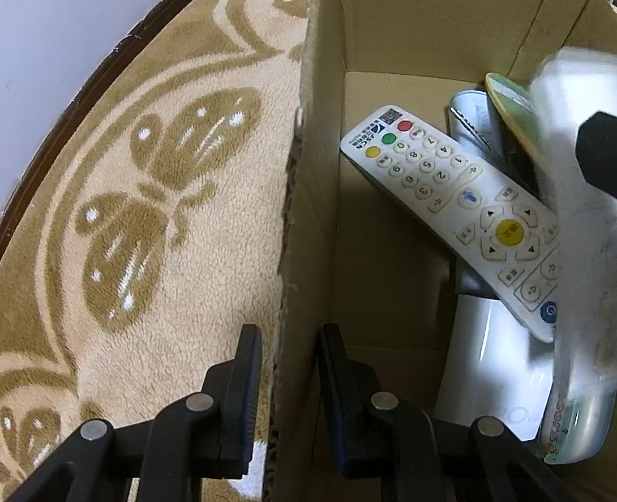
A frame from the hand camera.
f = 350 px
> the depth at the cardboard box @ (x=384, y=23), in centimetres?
around 15.9 centimetres
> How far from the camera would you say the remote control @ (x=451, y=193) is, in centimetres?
around 13.9 centimetres
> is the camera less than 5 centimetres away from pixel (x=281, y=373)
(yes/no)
no
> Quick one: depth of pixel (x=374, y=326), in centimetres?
around 16.5 centimetres
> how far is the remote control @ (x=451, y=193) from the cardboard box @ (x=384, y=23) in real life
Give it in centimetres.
around 10.3 centimetres
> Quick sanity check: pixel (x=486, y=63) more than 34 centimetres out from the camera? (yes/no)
no
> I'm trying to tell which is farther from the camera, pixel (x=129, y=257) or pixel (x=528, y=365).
pixel (x=129, y=257)
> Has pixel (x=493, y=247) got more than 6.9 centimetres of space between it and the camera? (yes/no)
yes
